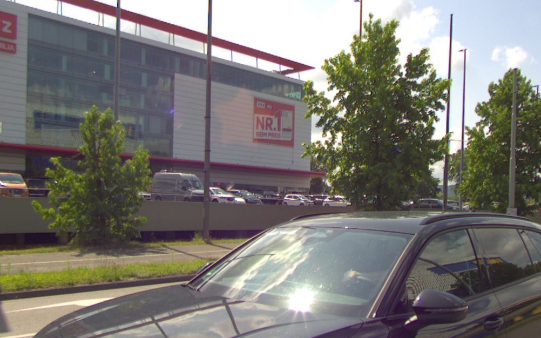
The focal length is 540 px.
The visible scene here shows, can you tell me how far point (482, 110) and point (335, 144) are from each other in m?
16.8

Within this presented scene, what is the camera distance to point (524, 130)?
36.2m

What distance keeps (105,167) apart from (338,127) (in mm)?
13436

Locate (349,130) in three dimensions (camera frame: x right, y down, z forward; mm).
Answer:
(3777, -1757, 26515)

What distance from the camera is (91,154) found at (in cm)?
1646

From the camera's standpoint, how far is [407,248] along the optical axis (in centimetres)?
314

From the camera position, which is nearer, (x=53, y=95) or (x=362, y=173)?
(x=362, y=173)

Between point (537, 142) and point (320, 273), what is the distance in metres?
36.9

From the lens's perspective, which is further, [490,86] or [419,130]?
[490,86]

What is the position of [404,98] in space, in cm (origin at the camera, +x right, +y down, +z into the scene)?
(623, -314, 2587)

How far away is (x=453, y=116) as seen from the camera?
2985cm

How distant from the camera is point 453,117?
3000 cm

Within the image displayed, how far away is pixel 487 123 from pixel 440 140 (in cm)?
1712

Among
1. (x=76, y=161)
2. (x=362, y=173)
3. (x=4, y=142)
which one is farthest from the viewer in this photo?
(x=4, y=142)

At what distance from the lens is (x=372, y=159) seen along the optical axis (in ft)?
86.2

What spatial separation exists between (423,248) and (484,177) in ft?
123

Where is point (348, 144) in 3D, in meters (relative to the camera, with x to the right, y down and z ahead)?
(3.85, -1.15, 27.15)

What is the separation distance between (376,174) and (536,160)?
55.7 ft

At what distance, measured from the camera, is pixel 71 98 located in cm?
7521

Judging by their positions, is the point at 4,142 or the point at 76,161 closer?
the point at 76,161

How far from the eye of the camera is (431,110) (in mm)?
26773

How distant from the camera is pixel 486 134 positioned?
37.3 meters

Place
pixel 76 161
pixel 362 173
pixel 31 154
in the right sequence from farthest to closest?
pixel 31 154 → pixel 362 173 → pixel 76 161
